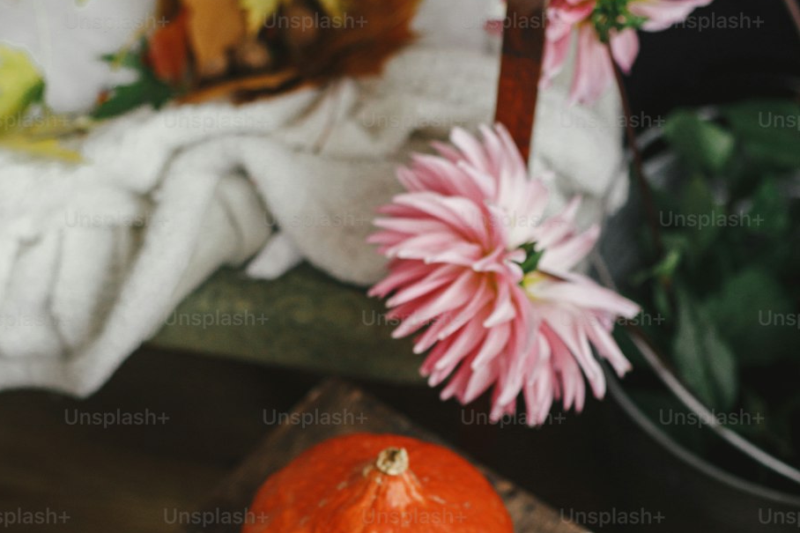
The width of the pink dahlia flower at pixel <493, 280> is 15.4 centimetres.
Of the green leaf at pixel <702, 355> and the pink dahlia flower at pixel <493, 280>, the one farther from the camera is the green leaf.
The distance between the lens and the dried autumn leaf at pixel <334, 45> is 109.0 centimetres.
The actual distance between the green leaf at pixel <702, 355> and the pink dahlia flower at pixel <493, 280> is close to 30.6 centimetres.
